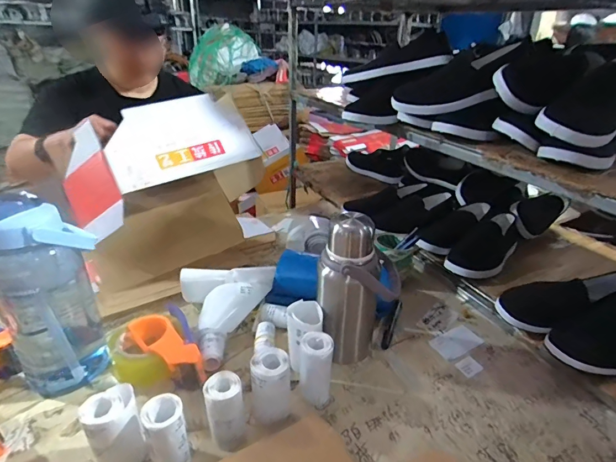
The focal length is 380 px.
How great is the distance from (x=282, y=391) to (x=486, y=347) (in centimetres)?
40.1

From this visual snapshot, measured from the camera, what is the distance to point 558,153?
1.915 feet

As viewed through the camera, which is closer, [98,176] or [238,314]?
[238,314]

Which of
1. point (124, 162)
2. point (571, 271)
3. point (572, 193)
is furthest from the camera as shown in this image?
point (571, 271)

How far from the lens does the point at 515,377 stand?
2.031 ft

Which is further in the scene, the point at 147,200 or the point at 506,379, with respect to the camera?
the point at 147,200

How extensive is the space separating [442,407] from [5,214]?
0.634 meters

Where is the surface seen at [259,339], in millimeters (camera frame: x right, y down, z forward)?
(-80, 178, 627)

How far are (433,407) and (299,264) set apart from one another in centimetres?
35.3

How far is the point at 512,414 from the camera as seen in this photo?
559 millimetres

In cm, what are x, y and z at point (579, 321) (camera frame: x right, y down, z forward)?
(48.1, 16.1, 65.4)

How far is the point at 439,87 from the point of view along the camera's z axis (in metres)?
0.897

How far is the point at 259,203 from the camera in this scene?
190.8cm

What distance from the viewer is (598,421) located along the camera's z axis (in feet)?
1.862

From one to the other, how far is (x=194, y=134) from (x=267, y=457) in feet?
2.148

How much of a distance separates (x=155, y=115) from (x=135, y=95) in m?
0.385

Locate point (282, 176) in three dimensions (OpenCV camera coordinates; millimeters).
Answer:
(-136, -293, 2023)

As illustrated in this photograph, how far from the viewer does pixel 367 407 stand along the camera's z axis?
0.550 meters

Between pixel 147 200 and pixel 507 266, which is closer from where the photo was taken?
pixel 147 200

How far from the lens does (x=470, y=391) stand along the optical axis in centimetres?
58.5

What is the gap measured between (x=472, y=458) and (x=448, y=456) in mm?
34

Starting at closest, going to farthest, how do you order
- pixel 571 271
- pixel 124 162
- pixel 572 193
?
1. pixel 572 193
2. pixel 124 162
3. pixel 571 271

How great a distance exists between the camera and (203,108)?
87.7 centimetres
